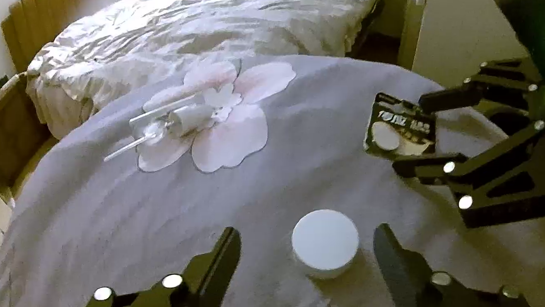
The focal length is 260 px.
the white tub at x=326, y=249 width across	35 millimeters
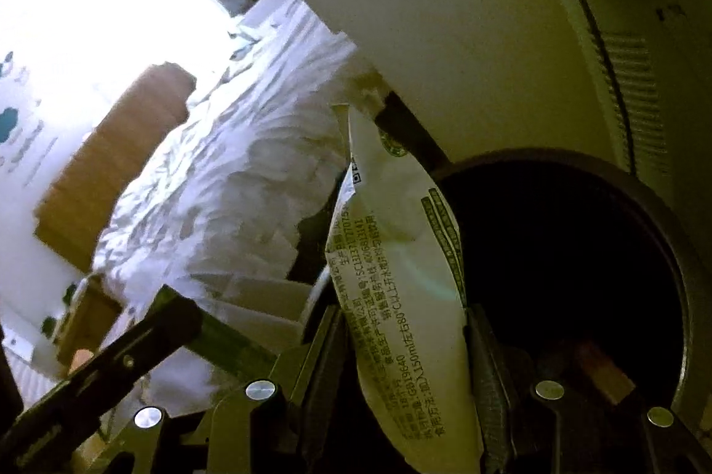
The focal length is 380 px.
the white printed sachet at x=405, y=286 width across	39 millimeters
